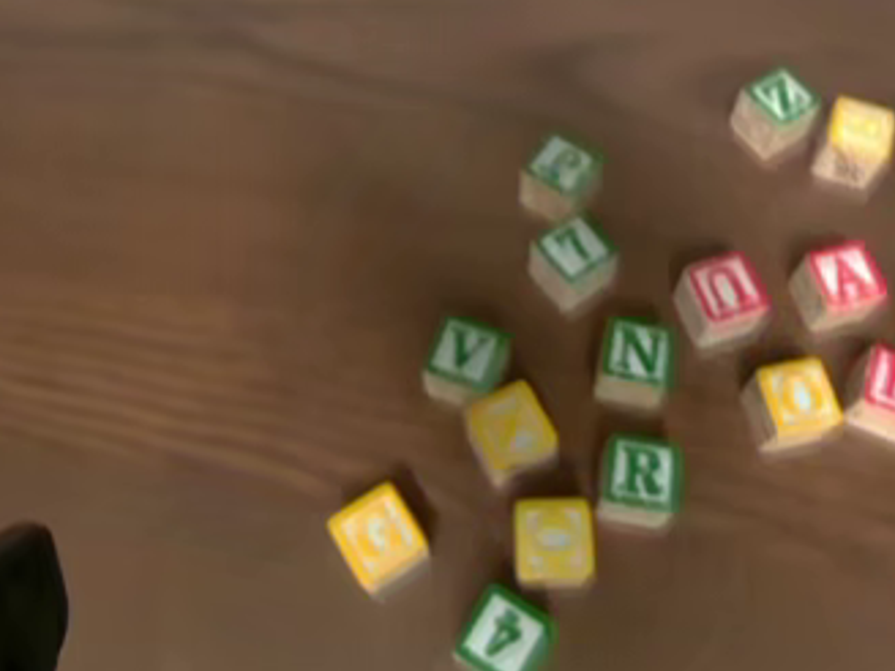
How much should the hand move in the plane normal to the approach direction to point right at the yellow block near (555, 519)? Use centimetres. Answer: Move 3.1 centimetres right and 17.7 centimetres down.
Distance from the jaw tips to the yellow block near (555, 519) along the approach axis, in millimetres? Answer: About 204 millimetres.
